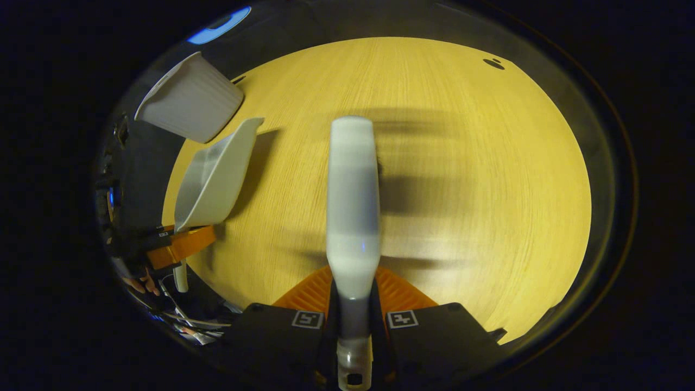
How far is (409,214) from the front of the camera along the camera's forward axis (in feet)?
0.476

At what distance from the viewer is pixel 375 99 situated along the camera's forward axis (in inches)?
6.74

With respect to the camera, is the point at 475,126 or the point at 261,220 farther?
the point at 261,220

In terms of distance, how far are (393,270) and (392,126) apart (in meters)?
0.160

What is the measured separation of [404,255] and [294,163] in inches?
6.19

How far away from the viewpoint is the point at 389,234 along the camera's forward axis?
5.83 inches

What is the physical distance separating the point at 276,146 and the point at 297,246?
0.468ft

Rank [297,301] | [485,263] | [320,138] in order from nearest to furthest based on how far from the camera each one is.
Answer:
1. [297,301]
2. [485,263]
3. [320,138]

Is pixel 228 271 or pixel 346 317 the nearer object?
pixel 346 317

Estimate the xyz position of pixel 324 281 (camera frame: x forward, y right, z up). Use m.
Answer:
(0.109, -0.017, -0.065)

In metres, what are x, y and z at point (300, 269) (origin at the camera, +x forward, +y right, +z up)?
(0.167, -0.052, -0.084)

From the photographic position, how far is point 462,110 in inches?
5.60

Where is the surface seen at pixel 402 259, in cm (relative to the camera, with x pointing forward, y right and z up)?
(14.1, 4.7, -6.0)

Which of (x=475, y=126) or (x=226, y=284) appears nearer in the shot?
(x=475, y=126)

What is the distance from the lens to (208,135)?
244 millimetres

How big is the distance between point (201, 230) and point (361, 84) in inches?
12.35

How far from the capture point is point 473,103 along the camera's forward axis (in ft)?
0.453

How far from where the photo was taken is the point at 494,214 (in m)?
0.121

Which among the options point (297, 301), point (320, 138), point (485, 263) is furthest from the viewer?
point (320, 138)

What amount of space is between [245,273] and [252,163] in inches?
6.88

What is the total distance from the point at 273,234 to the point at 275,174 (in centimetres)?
8.2

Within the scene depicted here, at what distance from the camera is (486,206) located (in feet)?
0.411

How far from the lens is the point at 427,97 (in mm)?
154
